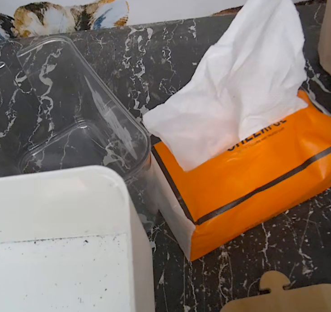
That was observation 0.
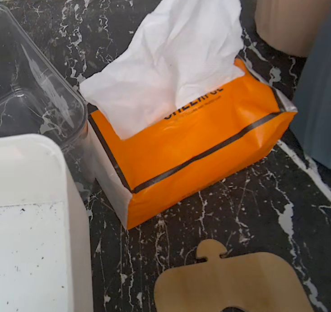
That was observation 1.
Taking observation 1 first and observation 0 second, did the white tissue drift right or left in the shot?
right
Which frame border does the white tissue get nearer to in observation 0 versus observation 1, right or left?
right
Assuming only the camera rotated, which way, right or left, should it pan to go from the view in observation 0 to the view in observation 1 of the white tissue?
right
